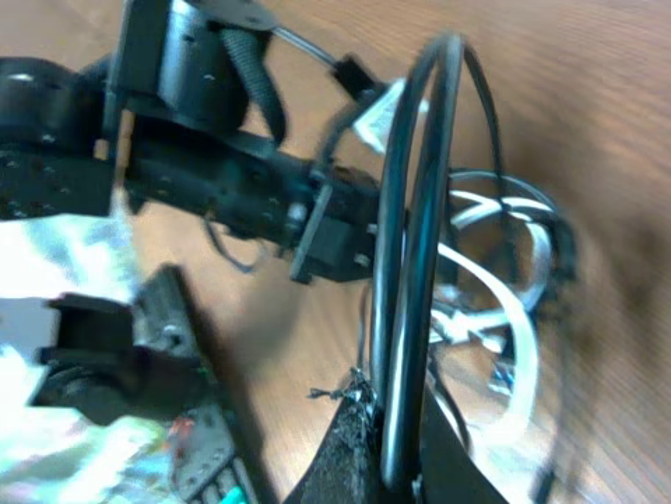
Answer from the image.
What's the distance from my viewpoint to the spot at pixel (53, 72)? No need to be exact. Approx. 9 inches.
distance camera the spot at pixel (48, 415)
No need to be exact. Approx. 14 inches.
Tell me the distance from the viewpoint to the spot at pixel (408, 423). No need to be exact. Approx. 3 inches.
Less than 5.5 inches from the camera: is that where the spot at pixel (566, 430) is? No.
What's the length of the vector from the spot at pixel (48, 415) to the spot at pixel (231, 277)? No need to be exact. Approx. 9 inches.
